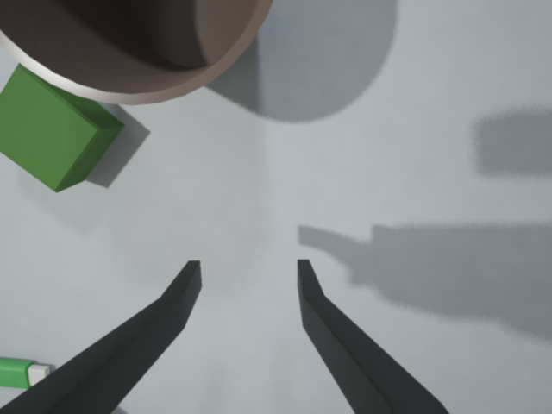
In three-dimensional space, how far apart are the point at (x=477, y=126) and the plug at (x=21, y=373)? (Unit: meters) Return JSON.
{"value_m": 0.316}
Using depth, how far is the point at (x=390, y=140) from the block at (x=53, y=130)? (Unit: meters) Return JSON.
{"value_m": 0.165}
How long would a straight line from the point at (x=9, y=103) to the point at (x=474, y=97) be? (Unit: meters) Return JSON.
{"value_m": 0.222}
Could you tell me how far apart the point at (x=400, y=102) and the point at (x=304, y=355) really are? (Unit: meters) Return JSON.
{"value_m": 0.169}
